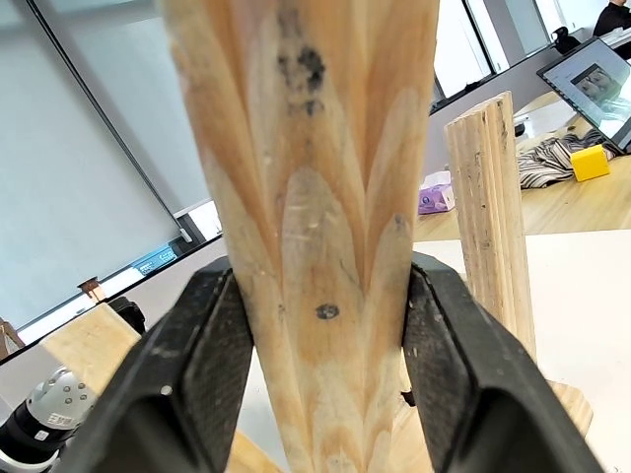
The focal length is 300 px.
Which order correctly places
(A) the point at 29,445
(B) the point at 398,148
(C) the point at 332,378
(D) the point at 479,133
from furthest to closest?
1. (A) the point at 29,445
2. (D) the point at 479,133
3. (C) the point at 332,378
4. (B) the point at 398,148

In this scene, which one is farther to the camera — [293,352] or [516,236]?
[516,236]

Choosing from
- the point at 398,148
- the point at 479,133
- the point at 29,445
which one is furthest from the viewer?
the point at 29,445

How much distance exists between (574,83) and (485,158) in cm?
77.1

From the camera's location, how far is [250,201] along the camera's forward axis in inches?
2.44

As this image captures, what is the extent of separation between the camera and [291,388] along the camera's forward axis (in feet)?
0.289

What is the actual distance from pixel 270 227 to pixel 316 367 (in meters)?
0.043

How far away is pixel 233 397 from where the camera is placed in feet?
0.229

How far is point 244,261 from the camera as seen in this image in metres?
0.068

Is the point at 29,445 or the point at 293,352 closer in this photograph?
the point at 293,352

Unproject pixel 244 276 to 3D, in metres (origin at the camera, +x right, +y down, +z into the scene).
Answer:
(-0.018, 0.007, 0.070)

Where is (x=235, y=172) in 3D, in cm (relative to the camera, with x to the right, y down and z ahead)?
(-1.7, -1.5, 6.0)

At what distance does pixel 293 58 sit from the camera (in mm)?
52

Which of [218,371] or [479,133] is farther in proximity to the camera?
[479,133]

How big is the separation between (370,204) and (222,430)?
59 mm

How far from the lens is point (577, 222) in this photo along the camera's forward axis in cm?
46.5

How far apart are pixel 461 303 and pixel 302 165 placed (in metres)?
0.044

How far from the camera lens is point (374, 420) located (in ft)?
0.314

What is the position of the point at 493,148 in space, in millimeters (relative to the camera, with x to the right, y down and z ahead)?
(90, -51, 157)

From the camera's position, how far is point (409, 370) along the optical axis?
7.9cm

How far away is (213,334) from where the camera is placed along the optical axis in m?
0.061

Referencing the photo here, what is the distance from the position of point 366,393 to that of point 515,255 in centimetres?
14.0
